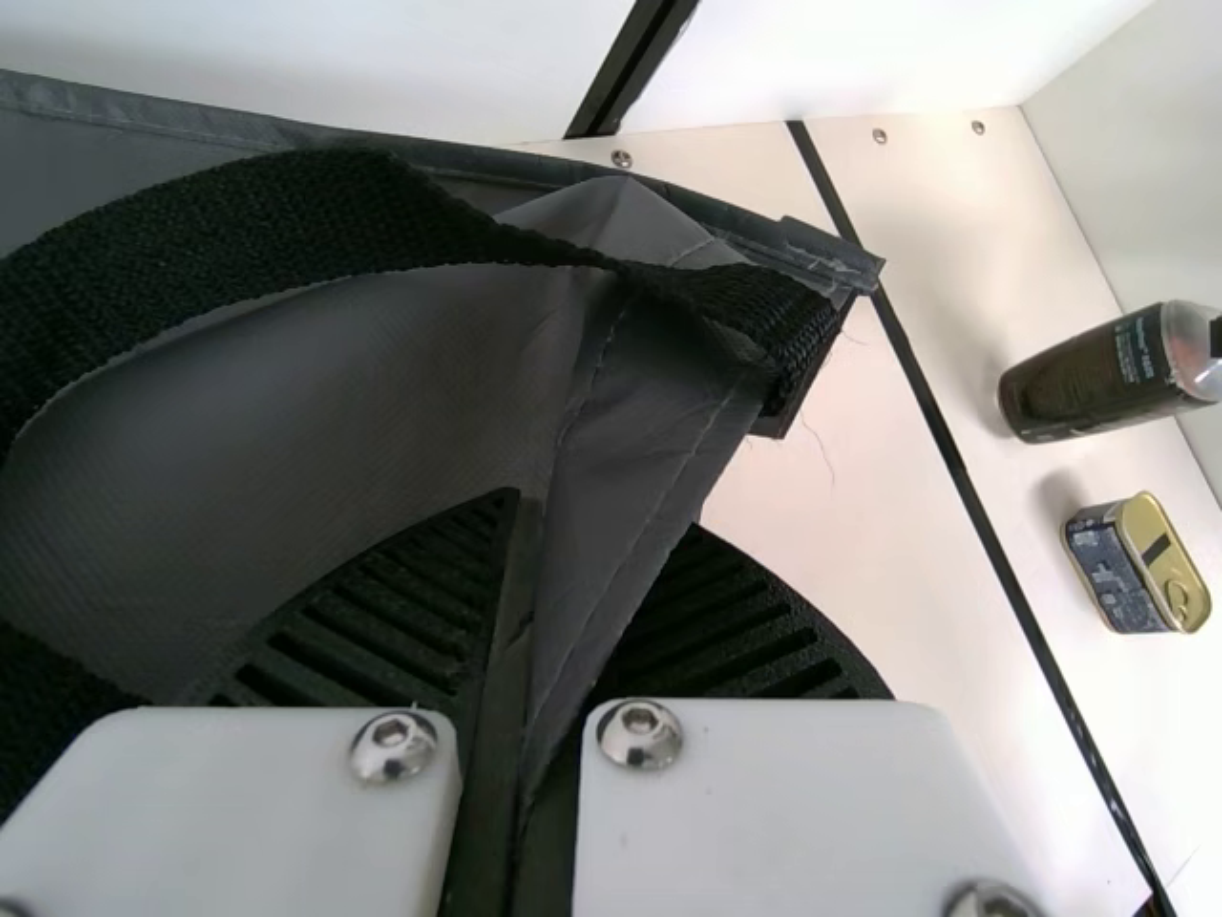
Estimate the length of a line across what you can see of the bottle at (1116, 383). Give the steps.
Real size ≈ 7.2 cm
Edge pixels: (1101, 326), (1127, 426)
Apparent size = √((1127 - 1101)² + (426 - 326)²) = 103 px
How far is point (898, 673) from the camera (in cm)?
46.1
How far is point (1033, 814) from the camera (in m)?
0.47
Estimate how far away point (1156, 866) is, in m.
0.51
